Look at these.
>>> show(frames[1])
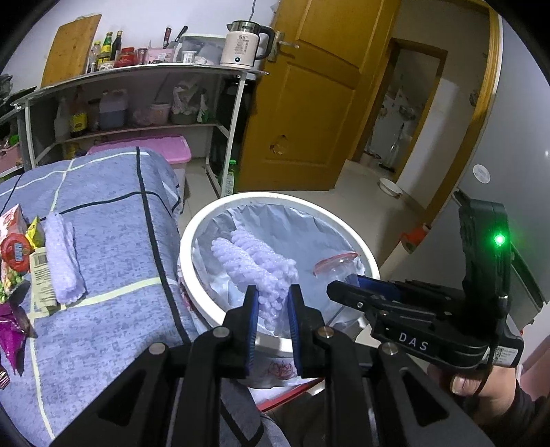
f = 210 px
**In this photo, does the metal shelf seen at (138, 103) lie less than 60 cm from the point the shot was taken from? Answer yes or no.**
No.

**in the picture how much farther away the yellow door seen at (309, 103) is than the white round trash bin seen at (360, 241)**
74.8 cm.

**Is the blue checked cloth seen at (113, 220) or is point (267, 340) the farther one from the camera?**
The blue checked cloth seen at (113, 220).

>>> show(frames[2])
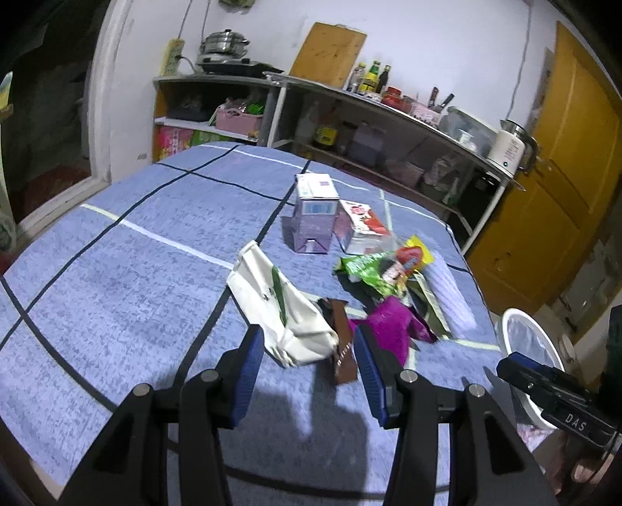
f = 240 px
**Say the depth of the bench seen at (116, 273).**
16.0 cm.

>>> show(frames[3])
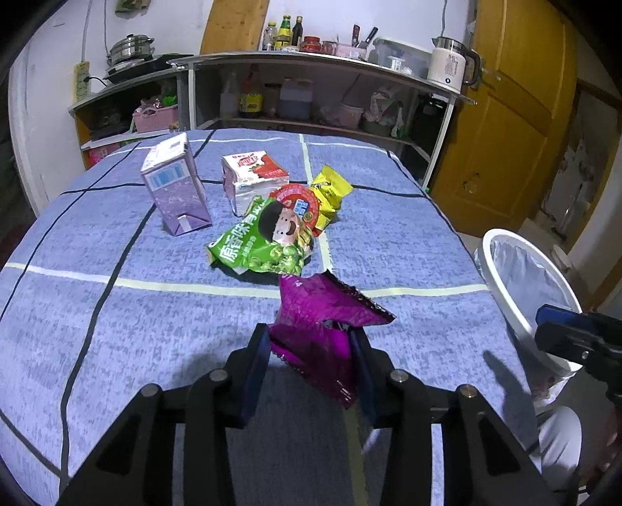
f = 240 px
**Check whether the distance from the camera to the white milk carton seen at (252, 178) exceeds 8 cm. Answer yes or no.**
Yes.

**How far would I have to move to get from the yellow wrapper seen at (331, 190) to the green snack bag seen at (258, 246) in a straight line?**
8.2 cm.

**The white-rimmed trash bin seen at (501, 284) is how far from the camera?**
18.9 cm.

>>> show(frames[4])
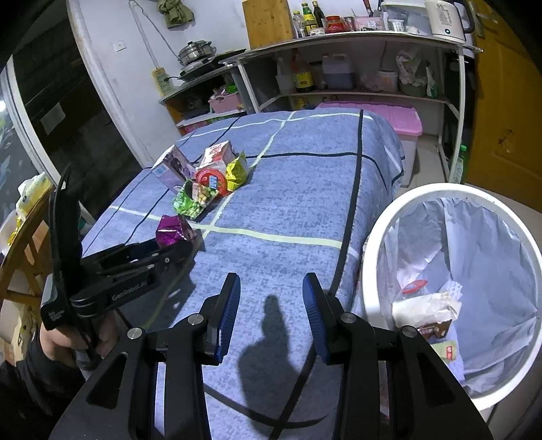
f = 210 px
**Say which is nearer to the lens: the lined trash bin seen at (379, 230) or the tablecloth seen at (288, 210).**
The lined trash bin.

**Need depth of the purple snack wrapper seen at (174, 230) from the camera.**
20.6 cm.

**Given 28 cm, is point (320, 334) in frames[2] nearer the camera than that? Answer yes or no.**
Yes.

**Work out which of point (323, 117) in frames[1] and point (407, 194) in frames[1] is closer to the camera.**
Point (323, 117) in frames[1].

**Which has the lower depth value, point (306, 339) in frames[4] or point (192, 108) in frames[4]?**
Point (306, 339) in frames[4].

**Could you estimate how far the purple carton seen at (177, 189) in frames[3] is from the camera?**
15.1 cm.

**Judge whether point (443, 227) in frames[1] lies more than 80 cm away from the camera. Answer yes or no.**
No.

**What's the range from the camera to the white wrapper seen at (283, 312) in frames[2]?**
15.6 cm.

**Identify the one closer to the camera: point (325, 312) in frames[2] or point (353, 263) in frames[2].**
Point (325, 312) in frames[2].

